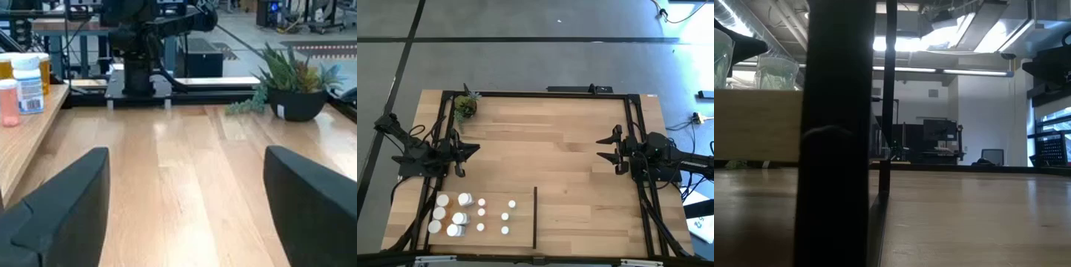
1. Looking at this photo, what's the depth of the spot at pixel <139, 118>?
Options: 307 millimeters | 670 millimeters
670 millimeters
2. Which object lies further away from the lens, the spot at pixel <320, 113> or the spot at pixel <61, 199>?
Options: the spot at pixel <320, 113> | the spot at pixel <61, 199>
the spot at pixel <320, 113>
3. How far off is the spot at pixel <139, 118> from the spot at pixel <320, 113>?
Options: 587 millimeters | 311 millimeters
311 millimeters
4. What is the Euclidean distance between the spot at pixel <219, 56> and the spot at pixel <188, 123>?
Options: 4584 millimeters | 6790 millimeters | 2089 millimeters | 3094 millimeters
2089 millimeters
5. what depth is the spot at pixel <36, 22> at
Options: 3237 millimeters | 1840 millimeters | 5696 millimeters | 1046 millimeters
1840 millimeters
